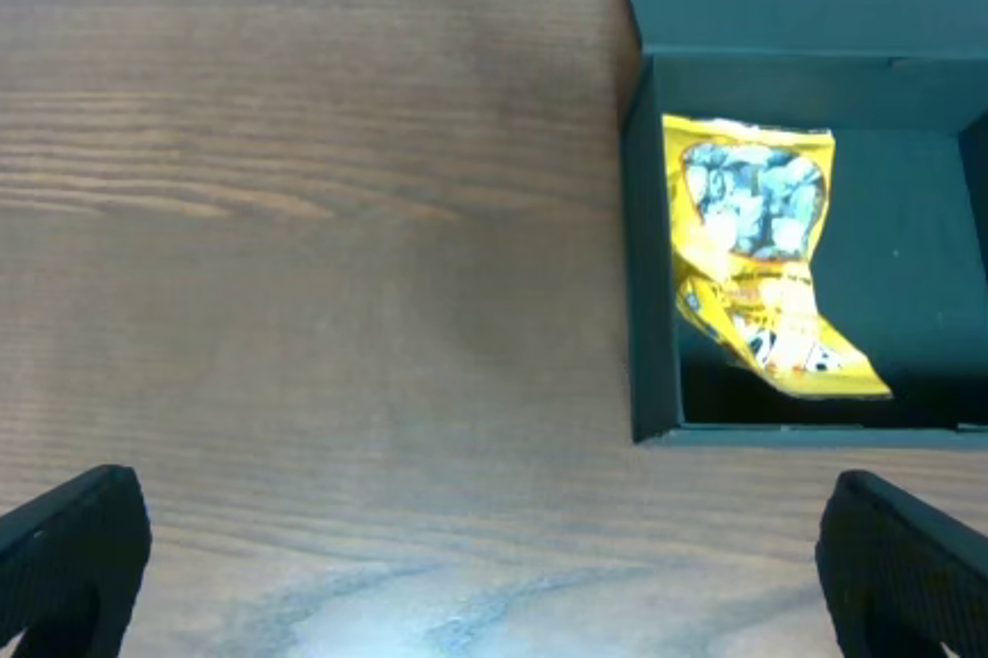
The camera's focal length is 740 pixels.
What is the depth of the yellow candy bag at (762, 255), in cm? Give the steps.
Real size: about 14.5 cm
Edge pixels: (733, 123), (793, 394)
Size in the image = sqrt((793 - 733)^2 + (394 - 123)^2) = 278 px
Distance from the camera = focal length * real size / size in the image = 740 * 14.5 / 278 = 38.6 cm
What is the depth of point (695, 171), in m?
0.382
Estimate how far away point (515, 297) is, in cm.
40.3
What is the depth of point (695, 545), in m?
0.362
